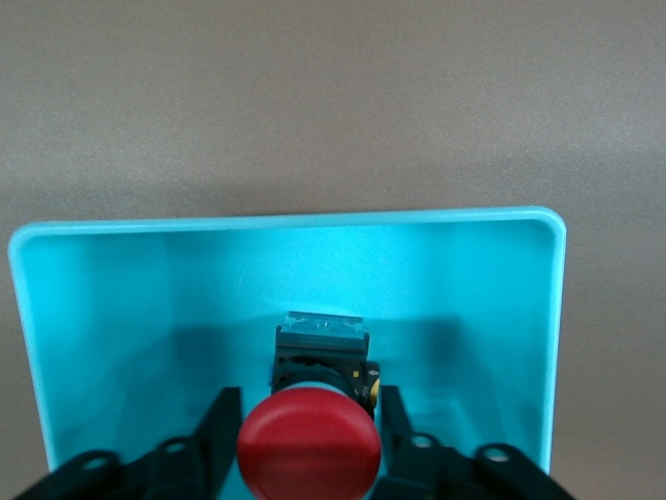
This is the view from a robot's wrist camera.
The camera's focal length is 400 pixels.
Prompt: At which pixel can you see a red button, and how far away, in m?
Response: x=308, y=457, 0.107 metres

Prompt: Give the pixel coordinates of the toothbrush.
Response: I can't find the toothbrush in this picture.

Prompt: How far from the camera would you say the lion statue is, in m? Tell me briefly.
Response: I can't find the lion statue in this picture.

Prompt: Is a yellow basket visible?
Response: No

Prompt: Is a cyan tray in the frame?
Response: Yes

